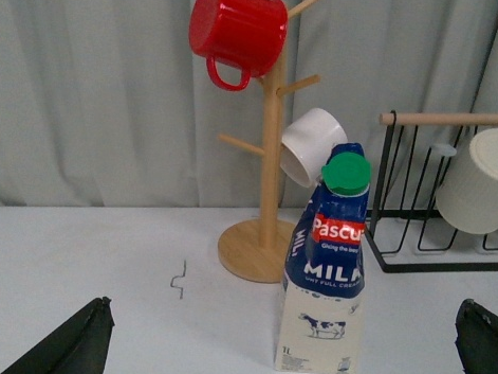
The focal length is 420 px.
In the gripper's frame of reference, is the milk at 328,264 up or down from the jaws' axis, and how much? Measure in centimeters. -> Move the gripper 11.2 cm down.
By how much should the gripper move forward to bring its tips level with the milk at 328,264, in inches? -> Roughly 6.5 in.
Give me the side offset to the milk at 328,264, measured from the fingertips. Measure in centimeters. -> Best guess: 5.6 cm right.
